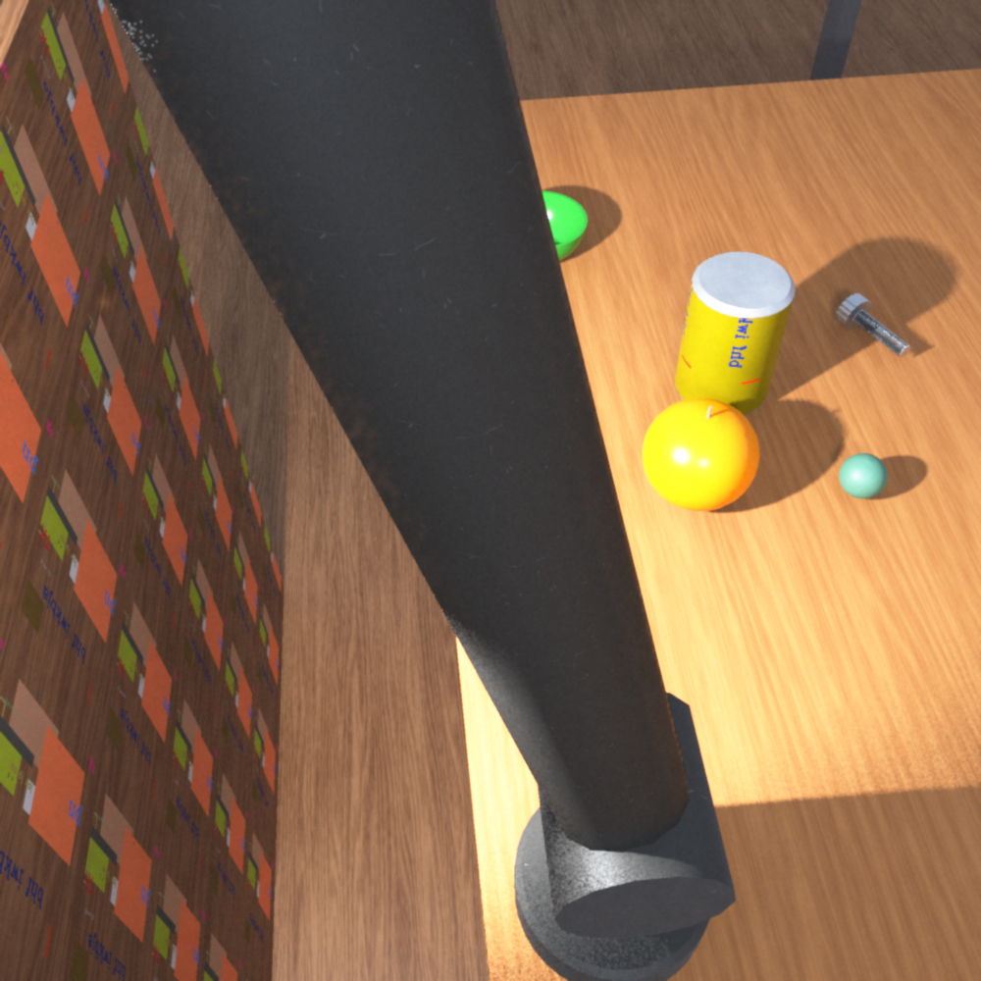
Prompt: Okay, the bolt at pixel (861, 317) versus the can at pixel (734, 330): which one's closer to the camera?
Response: the can

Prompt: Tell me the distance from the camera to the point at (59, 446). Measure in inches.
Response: 30.0 inches

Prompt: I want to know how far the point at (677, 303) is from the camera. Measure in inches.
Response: 34.8 inches

